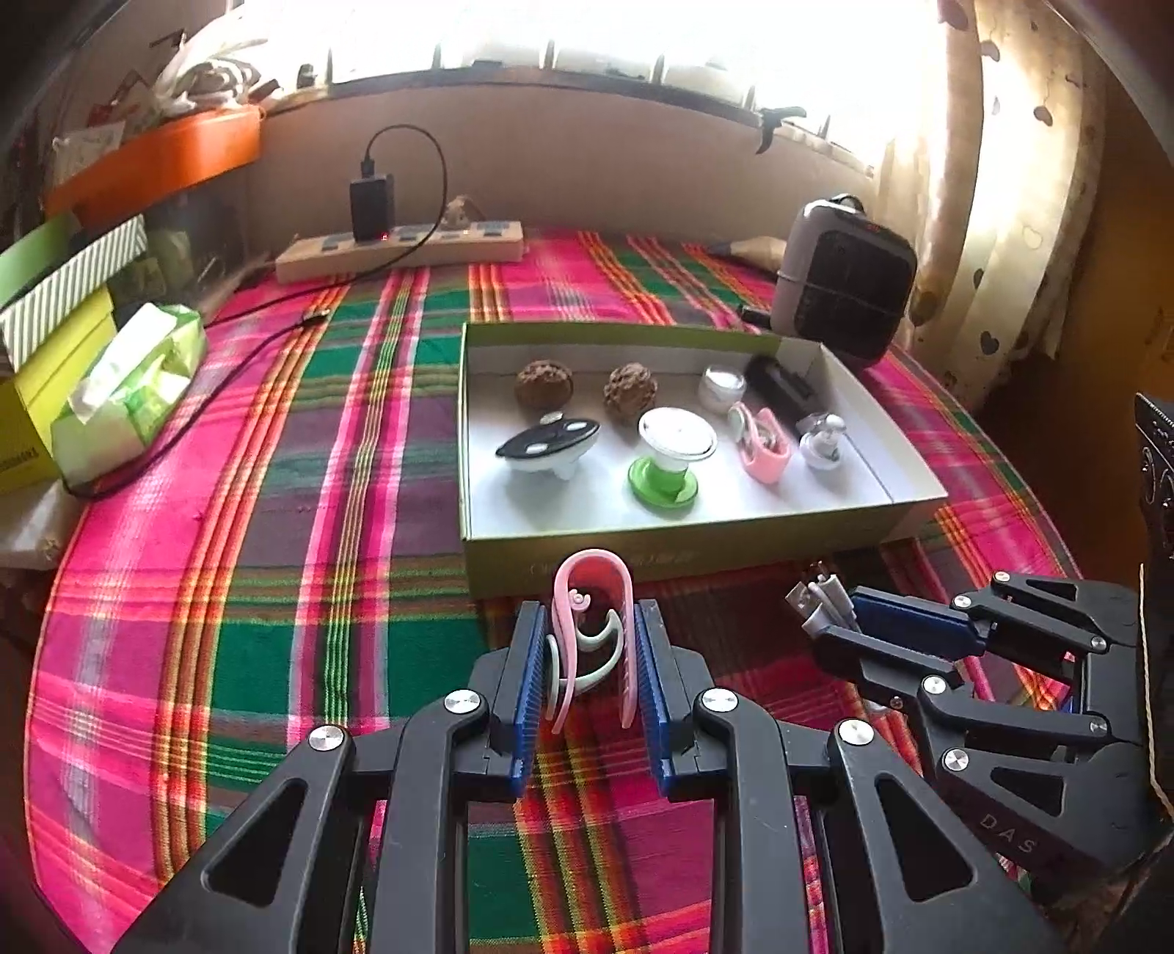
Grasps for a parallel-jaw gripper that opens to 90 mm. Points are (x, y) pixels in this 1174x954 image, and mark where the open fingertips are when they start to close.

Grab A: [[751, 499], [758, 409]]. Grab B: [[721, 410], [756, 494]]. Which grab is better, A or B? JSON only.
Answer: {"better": "A", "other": "blocked"}

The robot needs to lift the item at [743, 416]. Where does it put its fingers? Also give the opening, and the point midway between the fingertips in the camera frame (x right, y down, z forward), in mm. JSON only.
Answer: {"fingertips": [[726, 461], [795, 475]], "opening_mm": 42, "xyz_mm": [91, -16, 223]}

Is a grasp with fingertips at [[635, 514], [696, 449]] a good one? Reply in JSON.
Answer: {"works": true}

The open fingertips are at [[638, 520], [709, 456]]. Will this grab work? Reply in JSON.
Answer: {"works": true}

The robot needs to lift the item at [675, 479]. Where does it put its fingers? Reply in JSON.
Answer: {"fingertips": [[606, 455], [720, 497]]}

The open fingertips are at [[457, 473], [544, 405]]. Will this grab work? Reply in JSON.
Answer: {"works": false, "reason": "slips"}

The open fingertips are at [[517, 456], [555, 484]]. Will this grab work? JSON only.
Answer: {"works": false, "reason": "too_narrow"}

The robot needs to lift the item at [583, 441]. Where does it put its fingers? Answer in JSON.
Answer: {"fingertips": [[509, 432], [593, 495]]}

